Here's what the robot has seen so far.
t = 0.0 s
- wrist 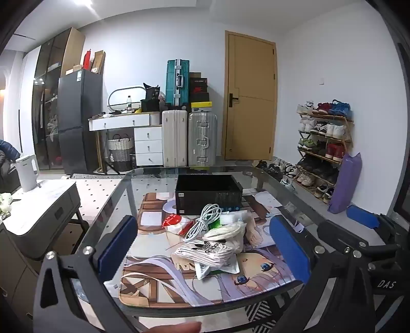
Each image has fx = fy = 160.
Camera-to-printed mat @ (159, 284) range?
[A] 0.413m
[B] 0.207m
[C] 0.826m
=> B
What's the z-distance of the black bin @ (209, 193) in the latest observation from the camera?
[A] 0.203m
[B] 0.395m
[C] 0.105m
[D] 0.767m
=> B
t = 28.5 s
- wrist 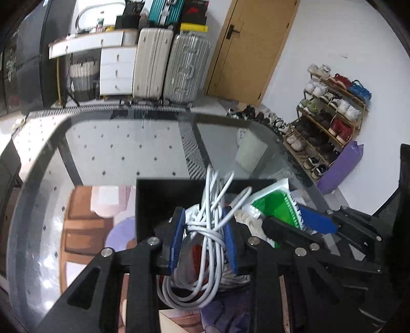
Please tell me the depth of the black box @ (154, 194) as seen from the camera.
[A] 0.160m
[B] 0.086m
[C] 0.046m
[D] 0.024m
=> A
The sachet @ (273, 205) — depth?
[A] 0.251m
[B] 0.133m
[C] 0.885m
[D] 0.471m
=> B
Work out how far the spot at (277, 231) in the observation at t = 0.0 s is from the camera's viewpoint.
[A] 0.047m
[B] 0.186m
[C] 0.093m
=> C
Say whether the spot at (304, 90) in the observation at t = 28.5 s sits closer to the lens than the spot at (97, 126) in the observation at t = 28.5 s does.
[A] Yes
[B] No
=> B
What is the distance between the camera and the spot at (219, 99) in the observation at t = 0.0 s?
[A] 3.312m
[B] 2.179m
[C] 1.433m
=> B
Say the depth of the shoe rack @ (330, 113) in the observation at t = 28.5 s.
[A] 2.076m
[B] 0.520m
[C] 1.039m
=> C
